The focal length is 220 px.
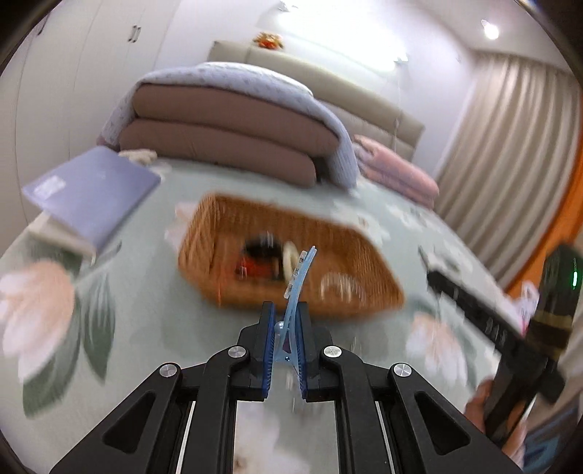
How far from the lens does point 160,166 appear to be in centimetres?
48.7

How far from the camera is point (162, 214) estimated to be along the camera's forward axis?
13.47 inches

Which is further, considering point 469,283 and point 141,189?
point 469,283

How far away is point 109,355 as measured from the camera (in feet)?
0.489

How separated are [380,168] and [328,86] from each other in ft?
2.546

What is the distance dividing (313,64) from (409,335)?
1.784 meters

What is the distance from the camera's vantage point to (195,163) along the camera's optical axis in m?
0.560

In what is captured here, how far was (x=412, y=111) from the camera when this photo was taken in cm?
157.6

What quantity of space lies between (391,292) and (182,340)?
0.909ft

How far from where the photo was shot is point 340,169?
0.714 metres

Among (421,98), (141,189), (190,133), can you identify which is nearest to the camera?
(141,189)

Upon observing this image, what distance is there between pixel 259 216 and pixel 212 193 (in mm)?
83

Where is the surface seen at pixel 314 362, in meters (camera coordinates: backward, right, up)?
(-0.072, 0.009, -0.039)

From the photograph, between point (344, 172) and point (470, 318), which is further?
point (344, 172)

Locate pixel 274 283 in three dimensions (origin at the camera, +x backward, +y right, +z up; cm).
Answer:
(-25.8, -1.5, -3.9)

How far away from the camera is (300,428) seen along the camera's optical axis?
0.166m

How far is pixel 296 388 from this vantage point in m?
0.200

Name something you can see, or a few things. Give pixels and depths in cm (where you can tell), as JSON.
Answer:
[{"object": "lavender book", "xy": [91, 192]}, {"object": "clear ring", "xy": [340, 286]}, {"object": "translucent blue hair clip", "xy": [297, 288]}, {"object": "woven orange basket", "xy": [234, 226], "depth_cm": 34.7}]
